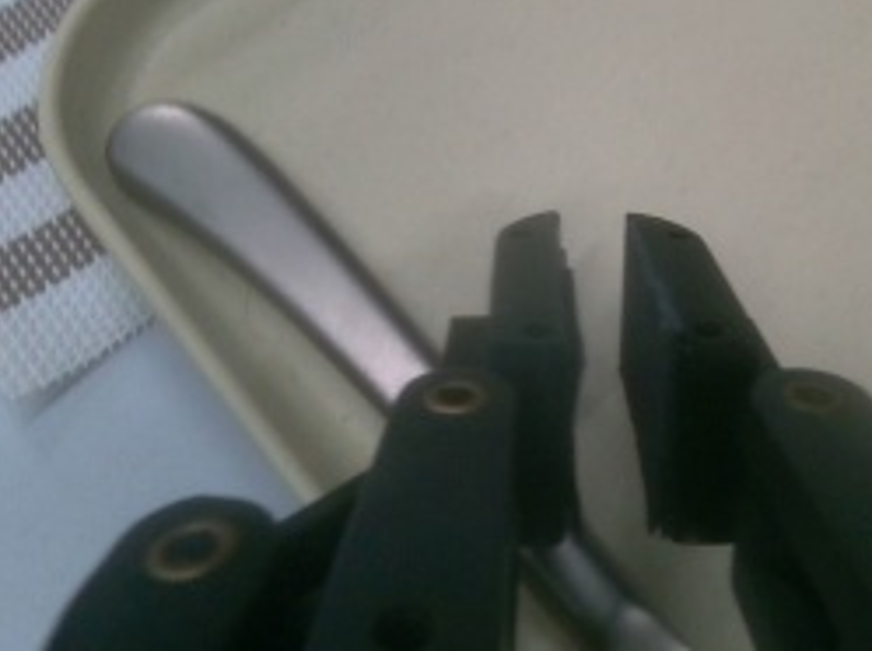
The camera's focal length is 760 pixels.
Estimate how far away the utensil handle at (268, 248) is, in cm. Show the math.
True span ≈ 1.4 cm
Edges: (246, 274), (306, 206)
Apparent span = √((306 - 246)² + (274 - 206)²) = 91 px
Depth = focal length × true span / apparent span = 760 × 1.4 / 91 = 11.7 cm
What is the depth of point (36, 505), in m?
0.112
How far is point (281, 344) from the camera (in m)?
0.118
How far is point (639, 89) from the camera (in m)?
0.136
